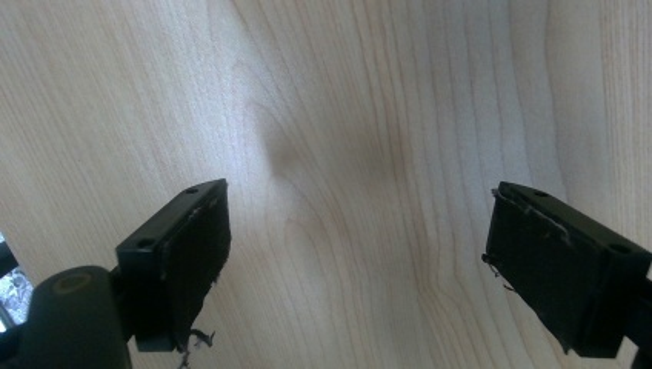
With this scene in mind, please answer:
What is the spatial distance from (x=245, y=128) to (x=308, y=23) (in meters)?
0.046

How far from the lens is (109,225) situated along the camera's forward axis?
144 millimetres

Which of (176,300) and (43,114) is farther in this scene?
(43,114)

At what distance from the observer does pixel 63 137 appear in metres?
0.134

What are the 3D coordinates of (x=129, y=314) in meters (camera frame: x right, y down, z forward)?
(-0.038, 0.025, 0.064)

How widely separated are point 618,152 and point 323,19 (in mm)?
127

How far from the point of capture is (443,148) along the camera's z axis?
13.3 cm

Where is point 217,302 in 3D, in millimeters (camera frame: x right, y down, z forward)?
(-50, 55, 155)

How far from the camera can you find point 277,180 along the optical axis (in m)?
0.138

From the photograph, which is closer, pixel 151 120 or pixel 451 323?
pixel 151 120

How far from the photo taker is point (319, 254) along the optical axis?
0.147m

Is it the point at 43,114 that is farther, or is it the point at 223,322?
the point at 223,322

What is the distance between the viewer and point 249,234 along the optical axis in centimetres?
14.5

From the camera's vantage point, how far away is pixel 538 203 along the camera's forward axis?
0.080 meters

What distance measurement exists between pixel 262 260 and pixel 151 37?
99mm

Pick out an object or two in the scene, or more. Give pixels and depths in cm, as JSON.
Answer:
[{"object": "table", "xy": [346, 116], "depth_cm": 13.0}]

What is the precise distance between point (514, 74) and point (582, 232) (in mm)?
79

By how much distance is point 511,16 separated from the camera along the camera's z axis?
11.9 centimetres
